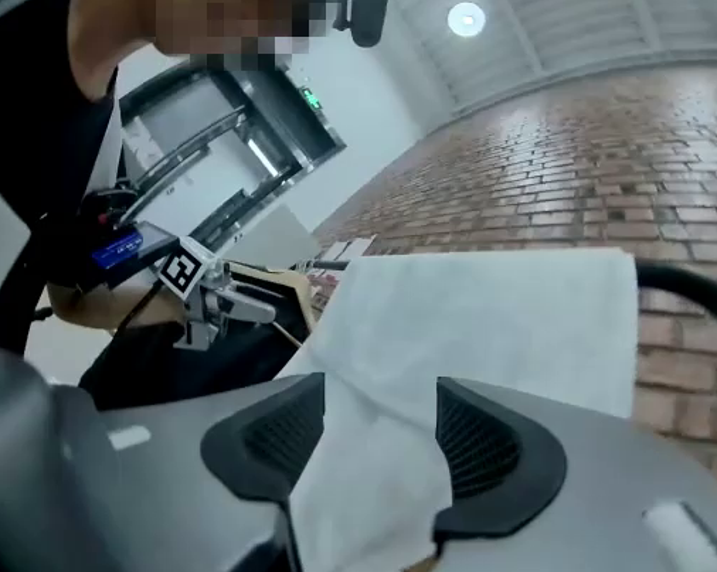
The range from the camera to the surface at <298, 104> is 2136 millimetres.
In this image, the depth of the surface at <462, 227> is roughly 626 millimetres.
With the surface at <214, 281> set to zero depth, the surface at <540, 235> sits at 111 millimetres.
